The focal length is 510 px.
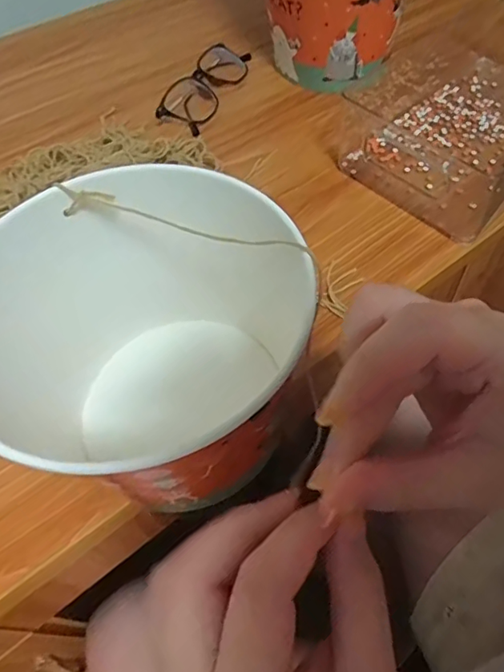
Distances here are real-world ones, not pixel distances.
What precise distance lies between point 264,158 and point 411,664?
51.3 centimetres

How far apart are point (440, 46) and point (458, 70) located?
0.04 meters

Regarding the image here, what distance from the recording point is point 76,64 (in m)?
0.54

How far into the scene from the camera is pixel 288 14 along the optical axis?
466mm

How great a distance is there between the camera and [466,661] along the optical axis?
46.4 cm

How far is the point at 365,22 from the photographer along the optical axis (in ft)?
1.50

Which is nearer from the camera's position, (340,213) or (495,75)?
(340,213)

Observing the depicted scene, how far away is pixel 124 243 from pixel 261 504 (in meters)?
0.18

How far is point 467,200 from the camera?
0.42 meters

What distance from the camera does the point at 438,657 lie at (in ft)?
1.57

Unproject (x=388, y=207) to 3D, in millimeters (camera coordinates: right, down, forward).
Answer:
(122, -115, 433)

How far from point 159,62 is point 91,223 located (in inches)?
13.01

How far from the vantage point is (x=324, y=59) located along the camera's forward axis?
1.607 ft

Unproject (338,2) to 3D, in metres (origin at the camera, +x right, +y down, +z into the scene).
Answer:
(0.080, -0.303, 0.438)

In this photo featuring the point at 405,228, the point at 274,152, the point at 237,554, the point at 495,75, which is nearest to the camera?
the point at 237,554

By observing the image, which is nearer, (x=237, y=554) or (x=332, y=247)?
(x=237, y=554)

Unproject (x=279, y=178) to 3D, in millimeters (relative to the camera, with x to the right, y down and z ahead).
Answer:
(28, -148, 466)

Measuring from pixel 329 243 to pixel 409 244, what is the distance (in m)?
0.07

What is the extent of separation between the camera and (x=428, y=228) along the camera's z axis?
1.353 feet

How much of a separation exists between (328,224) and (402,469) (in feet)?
1.04

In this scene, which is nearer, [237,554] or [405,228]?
[237,554]

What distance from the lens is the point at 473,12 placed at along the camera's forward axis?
51.2 centimetres

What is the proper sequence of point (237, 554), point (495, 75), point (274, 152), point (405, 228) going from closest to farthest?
point (237, 554) < point (405, 228) < point (274, 152) < point (495, 75)
